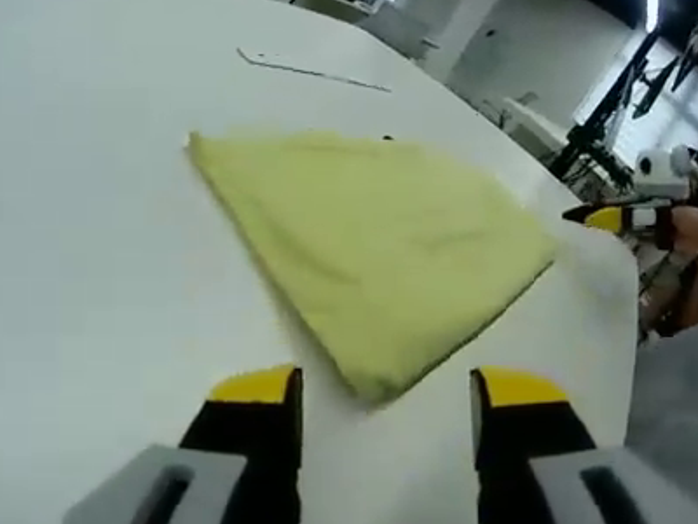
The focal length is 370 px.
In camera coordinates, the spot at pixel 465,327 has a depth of 23.3 cm.
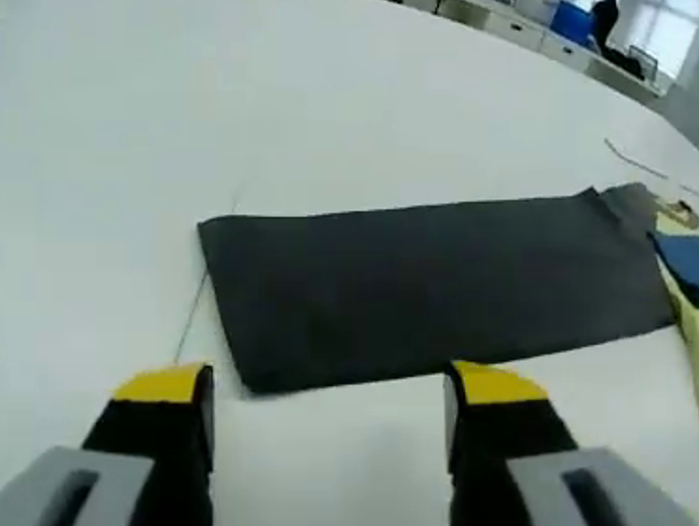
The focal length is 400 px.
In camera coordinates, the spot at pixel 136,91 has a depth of 28.0 cm.
